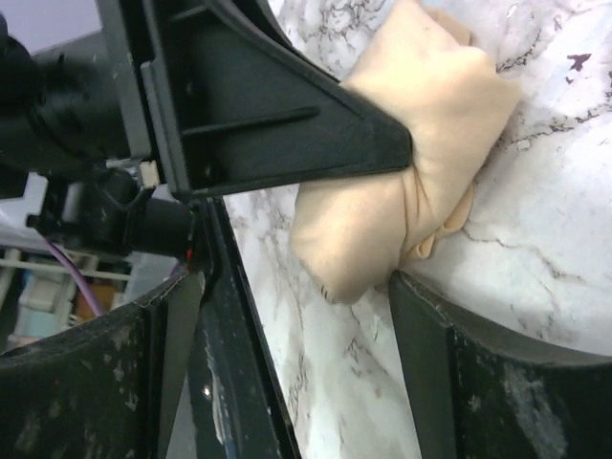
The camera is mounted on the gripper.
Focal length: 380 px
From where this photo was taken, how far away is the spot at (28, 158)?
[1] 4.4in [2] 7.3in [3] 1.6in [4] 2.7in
2
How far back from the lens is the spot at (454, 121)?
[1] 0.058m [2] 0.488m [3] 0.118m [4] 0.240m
3
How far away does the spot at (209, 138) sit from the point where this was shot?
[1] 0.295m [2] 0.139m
2
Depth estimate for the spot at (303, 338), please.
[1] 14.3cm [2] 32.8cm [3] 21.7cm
3
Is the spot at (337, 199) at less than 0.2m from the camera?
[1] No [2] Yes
2
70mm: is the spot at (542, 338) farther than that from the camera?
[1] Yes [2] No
1
